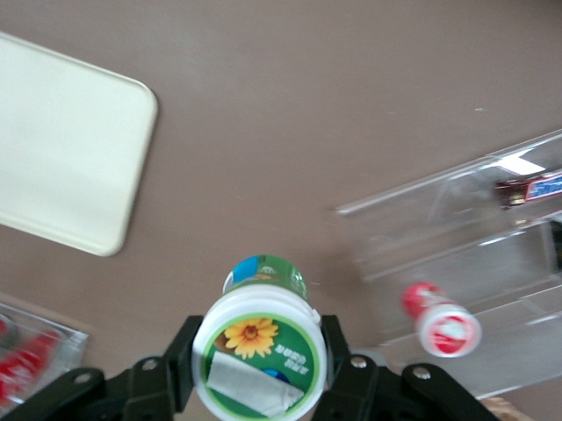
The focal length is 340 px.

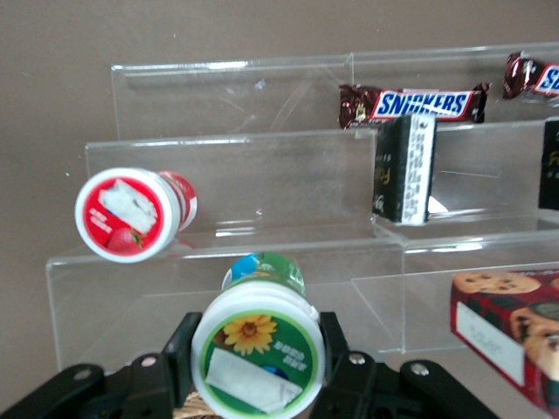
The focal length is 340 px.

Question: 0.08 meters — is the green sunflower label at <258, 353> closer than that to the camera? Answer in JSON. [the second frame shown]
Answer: {"result": false}

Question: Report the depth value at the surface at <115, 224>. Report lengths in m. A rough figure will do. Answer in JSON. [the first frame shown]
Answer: {"result_m": 0.51}

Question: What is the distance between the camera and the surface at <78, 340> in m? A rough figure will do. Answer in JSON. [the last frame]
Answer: {"result_m": 0.22}

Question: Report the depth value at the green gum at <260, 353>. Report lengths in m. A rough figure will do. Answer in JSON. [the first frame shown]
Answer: {"result_m": 0.13}

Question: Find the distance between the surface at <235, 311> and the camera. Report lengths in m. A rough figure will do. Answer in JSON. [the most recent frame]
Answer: {"result_m": 0.13}

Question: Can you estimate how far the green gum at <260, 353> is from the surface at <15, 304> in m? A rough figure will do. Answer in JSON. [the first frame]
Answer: {"result_m": 0.60}

